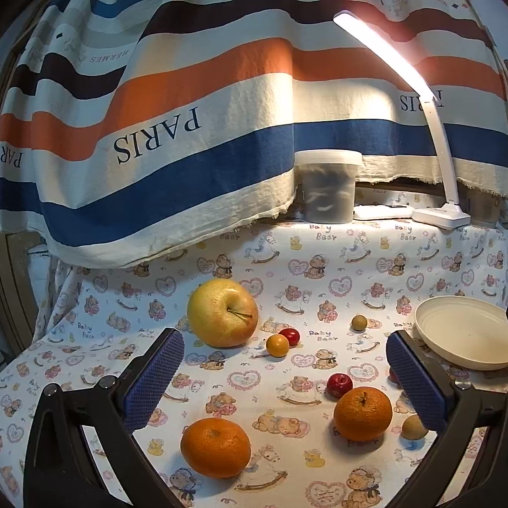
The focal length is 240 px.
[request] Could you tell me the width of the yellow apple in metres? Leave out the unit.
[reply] 0.087
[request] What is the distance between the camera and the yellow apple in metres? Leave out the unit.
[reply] 0.266
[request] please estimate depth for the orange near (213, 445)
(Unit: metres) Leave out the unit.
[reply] 0.120
